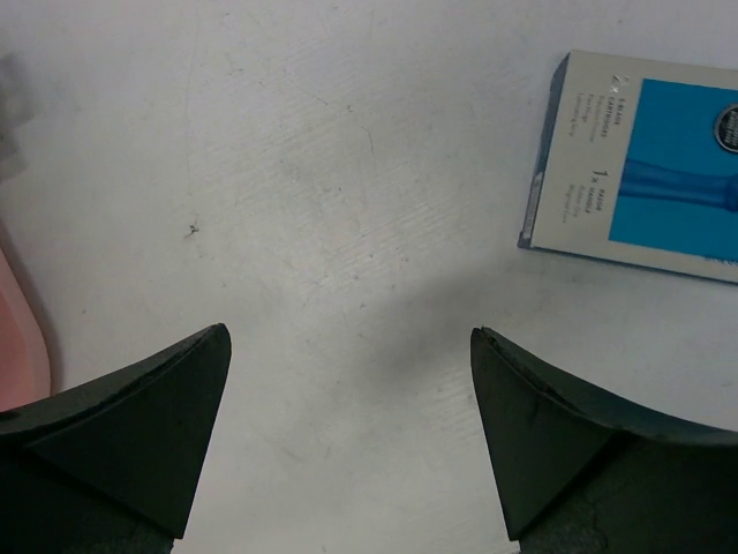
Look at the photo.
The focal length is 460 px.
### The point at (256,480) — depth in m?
Its depth is about 0.324 m.

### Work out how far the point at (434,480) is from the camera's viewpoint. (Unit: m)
0.306 m.

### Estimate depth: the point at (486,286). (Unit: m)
The depth is 0.294 m.

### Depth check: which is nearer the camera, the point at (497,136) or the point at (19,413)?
The point at (19,413), I think.

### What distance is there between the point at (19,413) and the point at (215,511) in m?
Somewhere around 0.297 m.

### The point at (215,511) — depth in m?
Its depth is about 0.330 m.

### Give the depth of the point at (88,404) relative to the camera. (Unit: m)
Estimated at 0.081 m.

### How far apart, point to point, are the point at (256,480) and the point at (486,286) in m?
I get 0.212 m.

